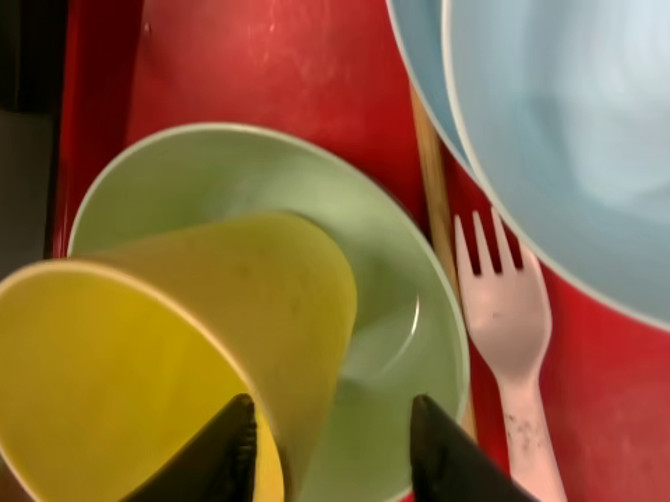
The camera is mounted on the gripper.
Input: In the camera image, which way should you move to go from the yellow cup at (108, 361) toward the chopstick at (437, 207), right or left?
Output: Right
Input: Would moving the gripper left in the camera's view bring it closer to the fork at (505, 294)?
Output: No
Input: In a photo editor, should I drag the chopstick at (437, 207) left or right to bring it horizontally closer to the yellow cup at (108, 361)?
Output: Left
Input: Which half of the photo could be discarded by mistake without losing the fork at (505, 294), left or right?
Output: Left
